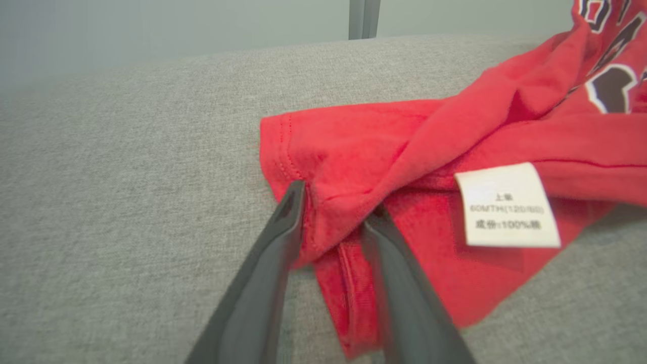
1. Of the white label and the garment, which is a longer way from the camera?
(1) the garment
(2) the white label
(1) the garment
2. How wide must the gripper open to fit around the white label?
(1) 2.6cm
(2) 1.2cm
(1) 2.6cm
